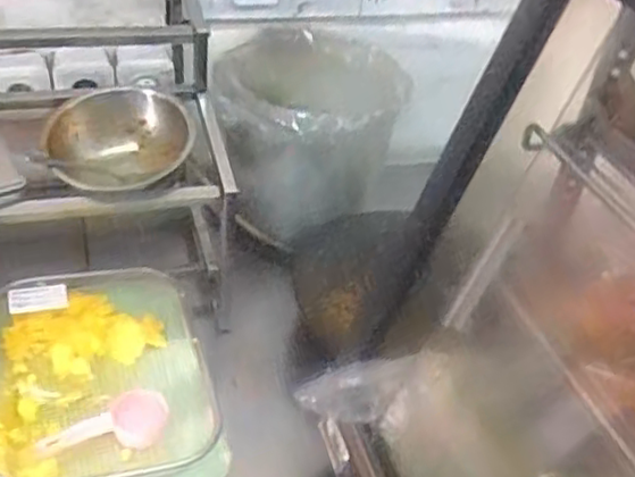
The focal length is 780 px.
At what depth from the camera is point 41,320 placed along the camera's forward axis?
86.1 centimetres

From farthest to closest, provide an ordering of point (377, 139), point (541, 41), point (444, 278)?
point (377, 139)
point (444, 278)
point (541, 41)

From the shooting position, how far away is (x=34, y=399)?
775 millimetres

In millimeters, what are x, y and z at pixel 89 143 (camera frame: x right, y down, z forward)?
(-286, -119, 961)

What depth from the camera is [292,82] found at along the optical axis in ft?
3.914

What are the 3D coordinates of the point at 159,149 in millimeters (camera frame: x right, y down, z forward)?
(-202, -114, 987)

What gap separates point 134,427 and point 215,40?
59.7 centimetres

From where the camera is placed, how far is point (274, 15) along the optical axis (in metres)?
1.141

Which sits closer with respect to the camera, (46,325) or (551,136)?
(551,136)

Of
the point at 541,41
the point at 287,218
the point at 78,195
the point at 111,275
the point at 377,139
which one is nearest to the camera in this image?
the point at 541,41

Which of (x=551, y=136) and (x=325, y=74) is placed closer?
(x=551, y=136)

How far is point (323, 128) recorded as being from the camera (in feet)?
3.296

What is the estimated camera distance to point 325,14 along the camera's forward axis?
117.4cm

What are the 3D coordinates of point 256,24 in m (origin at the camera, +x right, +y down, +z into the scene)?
(-0.091, -0.317, 1.145)

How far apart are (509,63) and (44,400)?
547mm

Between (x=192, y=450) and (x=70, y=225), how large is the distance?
0.997ft

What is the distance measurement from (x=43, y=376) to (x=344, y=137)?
1.570 feet

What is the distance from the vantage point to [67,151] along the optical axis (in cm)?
92.6

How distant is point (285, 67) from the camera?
1179 millimetres

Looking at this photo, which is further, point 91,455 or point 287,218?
point 287,218

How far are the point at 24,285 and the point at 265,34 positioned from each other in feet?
1.690

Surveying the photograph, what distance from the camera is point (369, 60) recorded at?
118.2 centimetres

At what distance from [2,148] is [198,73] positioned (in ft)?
0.940
